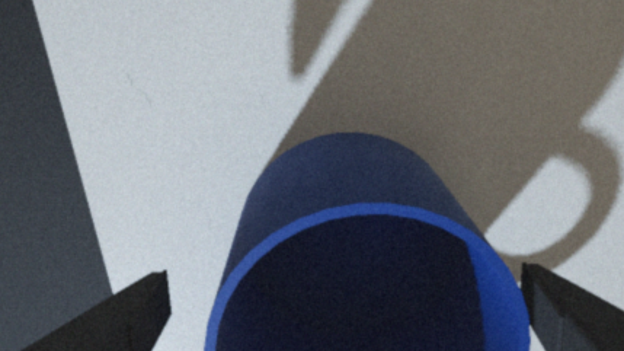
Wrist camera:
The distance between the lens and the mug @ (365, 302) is 24.4 cm.
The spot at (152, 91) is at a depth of 22.2 cm.
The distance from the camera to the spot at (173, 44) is 21.7 cm.
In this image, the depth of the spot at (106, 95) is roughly 22.3 cm.
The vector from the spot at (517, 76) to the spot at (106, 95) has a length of 15.7 cm.
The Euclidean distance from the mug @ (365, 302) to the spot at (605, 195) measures 10.9 cm.
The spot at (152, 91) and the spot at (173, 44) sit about 2.0 cm from each other.
